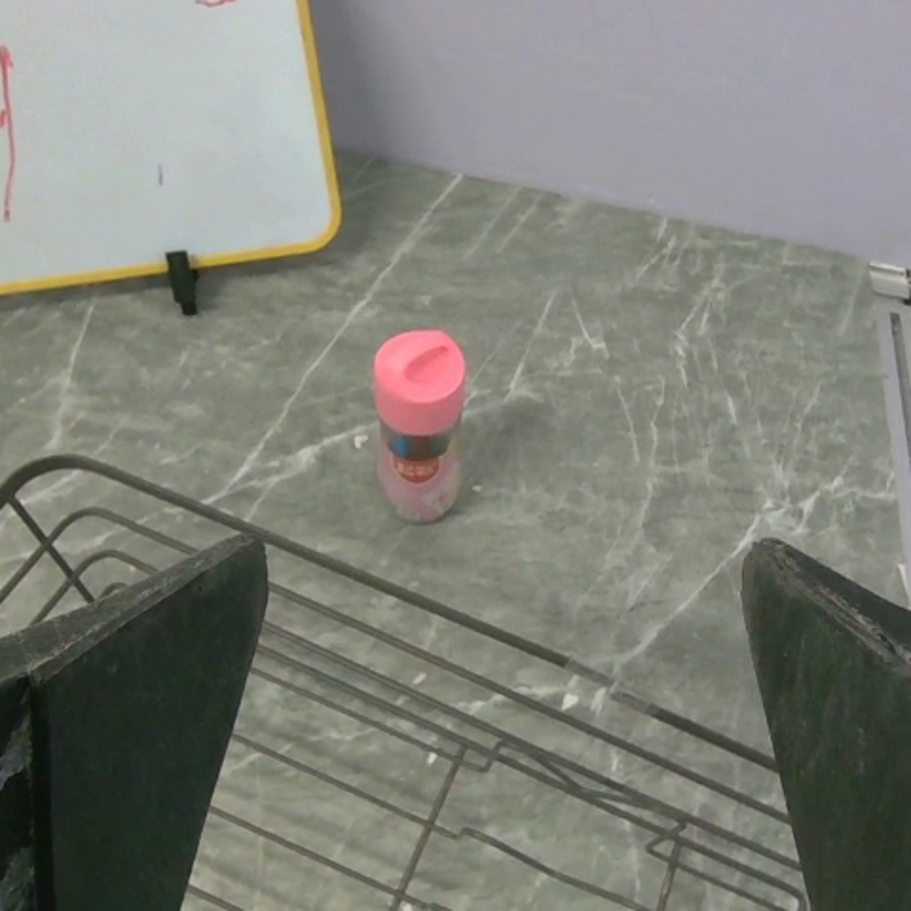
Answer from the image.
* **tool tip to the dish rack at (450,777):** 27 centimetres
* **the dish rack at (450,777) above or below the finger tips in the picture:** below
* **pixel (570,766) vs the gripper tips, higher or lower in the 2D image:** lower
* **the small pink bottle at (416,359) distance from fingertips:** 23 centimetres
